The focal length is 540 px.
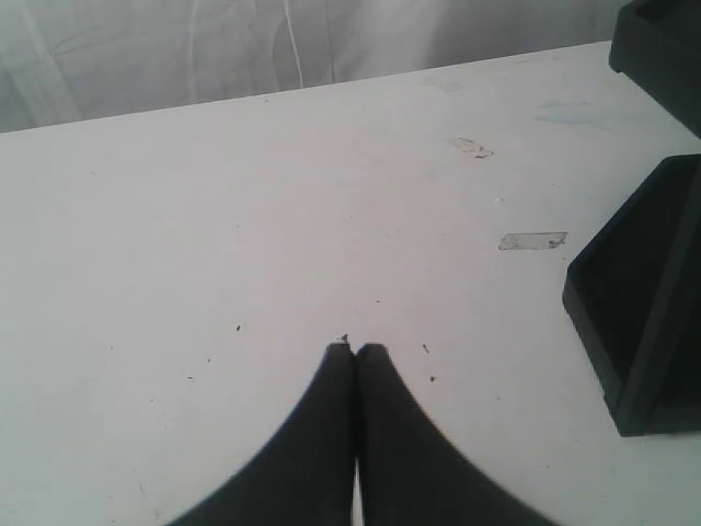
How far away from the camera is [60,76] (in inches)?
30.32

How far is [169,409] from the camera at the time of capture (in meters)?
0.327

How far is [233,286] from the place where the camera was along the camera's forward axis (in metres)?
0.422

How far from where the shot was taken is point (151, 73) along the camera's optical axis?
78.1cm

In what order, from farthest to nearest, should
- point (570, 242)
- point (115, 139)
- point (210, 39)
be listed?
point (210, 39)
point (115, 139)
point (570, 242)

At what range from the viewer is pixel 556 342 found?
13.72 inches

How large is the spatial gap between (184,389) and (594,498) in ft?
0.774

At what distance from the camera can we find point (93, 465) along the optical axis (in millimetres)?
299

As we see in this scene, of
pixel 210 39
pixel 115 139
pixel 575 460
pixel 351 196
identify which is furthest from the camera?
pixel 210 39

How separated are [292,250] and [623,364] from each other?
25.8 cm

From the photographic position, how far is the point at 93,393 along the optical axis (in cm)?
34.4

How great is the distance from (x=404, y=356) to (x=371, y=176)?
0.794 ft

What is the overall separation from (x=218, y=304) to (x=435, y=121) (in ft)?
1.172

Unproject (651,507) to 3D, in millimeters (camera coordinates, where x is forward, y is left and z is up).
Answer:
(257, -143, -127)

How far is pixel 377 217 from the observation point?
19.12 inches

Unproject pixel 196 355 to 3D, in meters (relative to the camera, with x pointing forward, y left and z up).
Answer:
(0.364, 0.102, -0.078)

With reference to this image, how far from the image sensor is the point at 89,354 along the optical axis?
37.5cm

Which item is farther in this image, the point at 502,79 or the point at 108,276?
the point at 502,79

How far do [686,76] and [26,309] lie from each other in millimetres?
466

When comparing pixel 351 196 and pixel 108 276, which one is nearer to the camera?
pixel 108 276

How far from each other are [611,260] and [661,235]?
5.7cm

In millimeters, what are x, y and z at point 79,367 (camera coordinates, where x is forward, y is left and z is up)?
(365, 180, -86)

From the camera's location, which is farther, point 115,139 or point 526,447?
point 115,139
